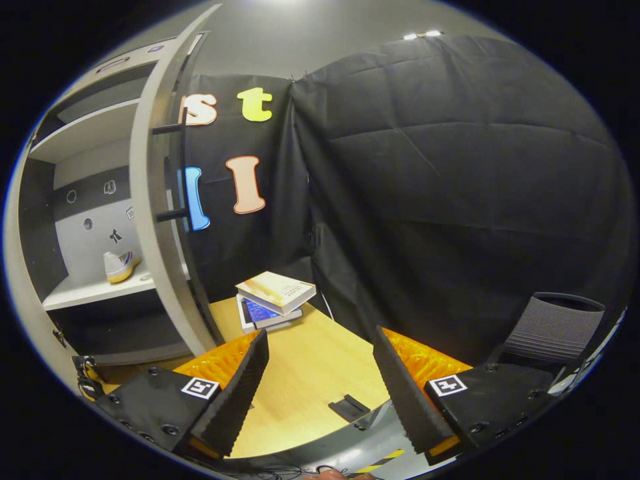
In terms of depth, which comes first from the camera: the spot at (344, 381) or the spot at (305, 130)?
spot at (344, 381)

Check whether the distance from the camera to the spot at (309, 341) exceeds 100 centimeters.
No

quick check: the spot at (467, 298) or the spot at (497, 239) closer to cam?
spot at (497, 239)

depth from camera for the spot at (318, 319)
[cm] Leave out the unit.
70.8

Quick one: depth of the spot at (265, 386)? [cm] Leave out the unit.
41.0

